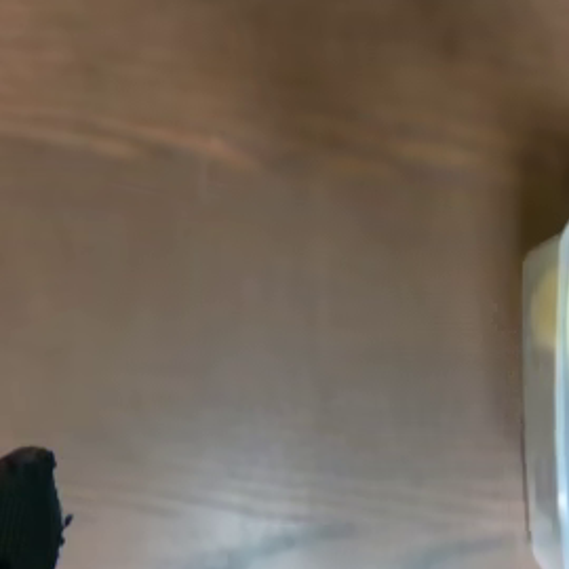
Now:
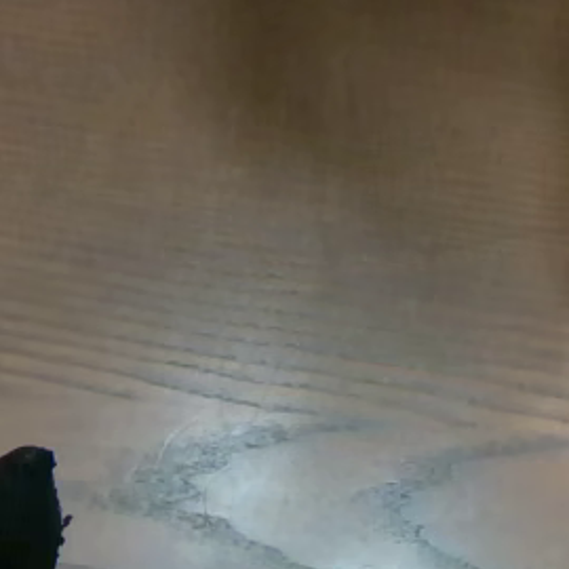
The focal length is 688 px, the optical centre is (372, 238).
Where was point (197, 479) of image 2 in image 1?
out of view
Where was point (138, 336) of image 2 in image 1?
[175, 464]
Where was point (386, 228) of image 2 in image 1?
[365, 370]
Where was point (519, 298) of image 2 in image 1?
[471, 419]
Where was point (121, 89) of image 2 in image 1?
[161, 275]
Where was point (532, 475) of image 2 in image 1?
[492, 564]
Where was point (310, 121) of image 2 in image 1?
[303, 291]
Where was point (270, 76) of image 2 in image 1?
[272, 259]
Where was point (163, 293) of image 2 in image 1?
[194, 429]
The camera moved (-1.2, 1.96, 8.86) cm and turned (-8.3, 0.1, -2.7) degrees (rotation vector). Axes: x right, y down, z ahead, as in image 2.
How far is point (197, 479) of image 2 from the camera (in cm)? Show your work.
Match in image 1: out of view, so can't triangulate
Depth ~ 27.3 cm
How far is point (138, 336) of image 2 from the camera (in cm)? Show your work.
Match in image 1: (175, 464)
Lens distortion: small
With the camera's turn undone = (175, 464) rotated by (8.3, -0.1, 2.7) degrees = (173, 349)
Disparity in x = 173 - 138 = 35 px
Pixels from centre = 173 - 372 = -199 px
Depth = (focal length * move right - pixels from centre * move ahead) / disparity = (688 * (-1.2) - (-199) * 8.86) / 35 = (-825.6 - (-1763.14)) / 35 = 937.54 / 35 = 26.8 cm
